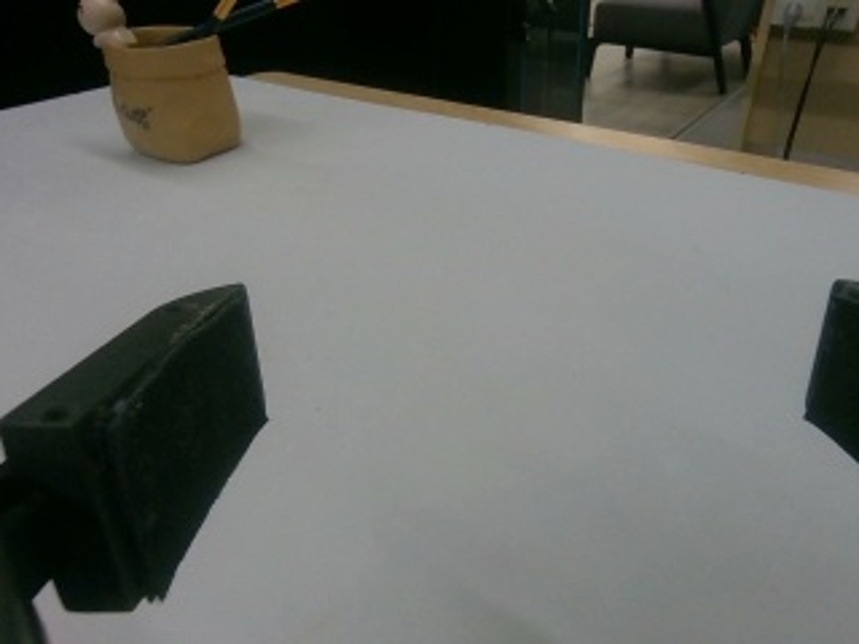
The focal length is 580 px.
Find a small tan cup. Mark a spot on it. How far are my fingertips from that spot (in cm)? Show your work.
Where the fingertips would meet: pixel (538, 367), depth ≈ 11.2 cm
Small tan cup: pixel (173, 92), depth ≈ 38.4 cm
Forward = object depth - fingertip depth = 38.4 - 11.2 = 27.2 cm
Right of the fingertips ≈ -22.1 cm
Down from the fingertips ≈ -16.2 cm
Straight-line distance = √(forward² + right² + down²) = √(27.2² + (-22.1)² + (-16.2)²) = 38.6 cm
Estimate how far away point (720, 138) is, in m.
2.576
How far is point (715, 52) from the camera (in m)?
3.006
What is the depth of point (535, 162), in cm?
41.0
